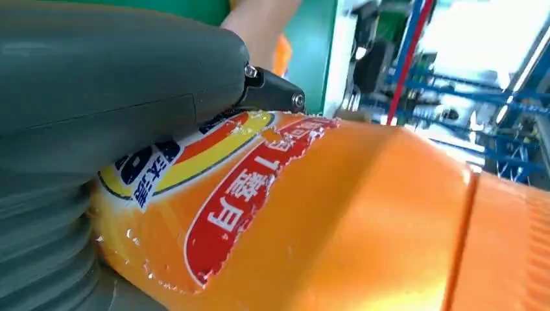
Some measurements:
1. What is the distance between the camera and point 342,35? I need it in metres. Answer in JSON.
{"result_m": 0.792}
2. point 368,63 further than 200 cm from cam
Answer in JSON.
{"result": false}
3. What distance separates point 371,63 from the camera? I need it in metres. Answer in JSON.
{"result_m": 1.079}
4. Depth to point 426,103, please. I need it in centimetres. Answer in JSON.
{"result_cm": 339.1}
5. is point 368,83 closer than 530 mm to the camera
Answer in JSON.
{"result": false}
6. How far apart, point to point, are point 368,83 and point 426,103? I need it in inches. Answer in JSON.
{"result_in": 106.8}
